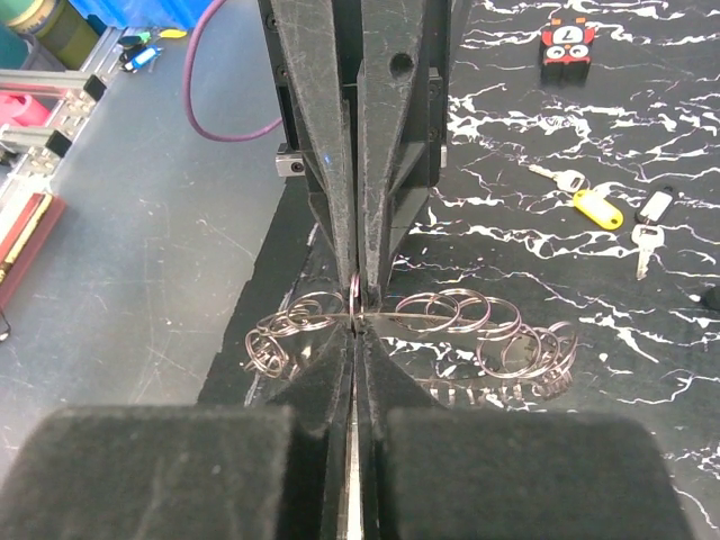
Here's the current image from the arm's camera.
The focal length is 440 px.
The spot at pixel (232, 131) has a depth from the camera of 57.8 cm.
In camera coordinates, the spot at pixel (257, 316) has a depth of 45.5 cm.
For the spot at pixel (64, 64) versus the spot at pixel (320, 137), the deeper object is the spot at pixel (64, 64).
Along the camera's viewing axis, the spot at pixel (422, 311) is 41.5 cm out.
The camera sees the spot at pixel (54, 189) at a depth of 62.3 cm.
